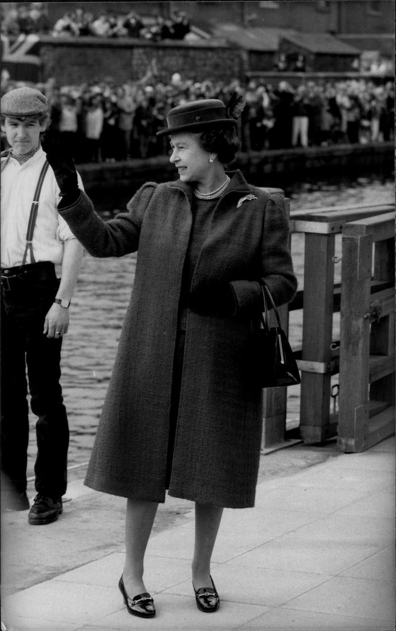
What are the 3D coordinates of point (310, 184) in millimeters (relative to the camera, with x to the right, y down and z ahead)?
(2946, -3425, 31859)

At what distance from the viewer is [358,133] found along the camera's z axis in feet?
136

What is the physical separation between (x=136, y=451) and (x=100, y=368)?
18.1 ft

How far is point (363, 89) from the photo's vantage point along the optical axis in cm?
4291

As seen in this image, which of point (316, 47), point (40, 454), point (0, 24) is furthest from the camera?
point (316, 47)

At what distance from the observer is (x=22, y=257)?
4582 mm

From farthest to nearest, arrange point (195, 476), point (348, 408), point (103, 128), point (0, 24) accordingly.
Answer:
point (103, 128) → point (348, 408) → point (195, 476) → point (0, 24)

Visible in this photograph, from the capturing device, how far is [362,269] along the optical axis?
5.74m

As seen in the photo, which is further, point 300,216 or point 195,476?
point 300,216

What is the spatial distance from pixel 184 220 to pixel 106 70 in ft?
121

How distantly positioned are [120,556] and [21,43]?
33689 millimetres

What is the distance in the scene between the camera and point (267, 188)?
18.5 feet

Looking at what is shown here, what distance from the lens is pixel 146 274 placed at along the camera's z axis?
3.65 m

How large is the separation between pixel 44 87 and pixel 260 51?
2053cm

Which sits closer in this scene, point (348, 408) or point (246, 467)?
point (246, 467)

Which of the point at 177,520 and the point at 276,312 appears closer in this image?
the point at 276,312

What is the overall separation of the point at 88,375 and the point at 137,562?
522 cm

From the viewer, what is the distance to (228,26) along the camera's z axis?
172 ft

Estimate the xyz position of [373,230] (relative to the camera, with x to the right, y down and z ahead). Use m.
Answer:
(0.83, -0.40, 5.77)

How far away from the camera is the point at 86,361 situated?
937 centimetres

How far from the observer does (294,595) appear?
381 cm

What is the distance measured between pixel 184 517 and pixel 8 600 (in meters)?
1.25

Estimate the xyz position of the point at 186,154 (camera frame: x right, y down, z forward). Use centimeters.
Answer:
(-3, -48, 362)
